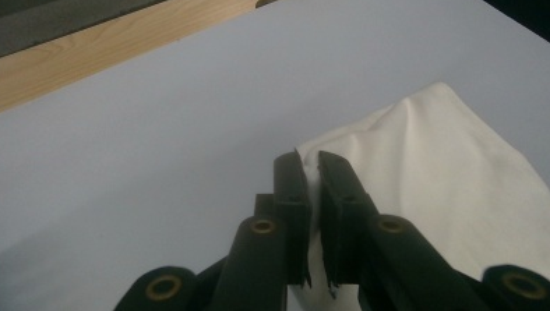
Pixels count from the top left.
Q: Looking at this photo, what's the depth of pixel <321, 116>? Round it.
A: 12 in.
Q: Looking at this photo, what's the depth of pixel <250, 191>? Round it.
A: 10 in.
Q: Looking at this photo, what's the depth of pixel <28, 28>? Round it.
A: 45 in.
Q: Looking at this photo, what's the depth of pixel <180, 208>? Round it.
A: 10 in.
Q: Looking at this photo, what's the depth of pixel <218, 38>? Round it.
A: 13 in.
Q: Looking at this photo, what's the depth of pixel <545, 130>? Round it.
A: 12 in.
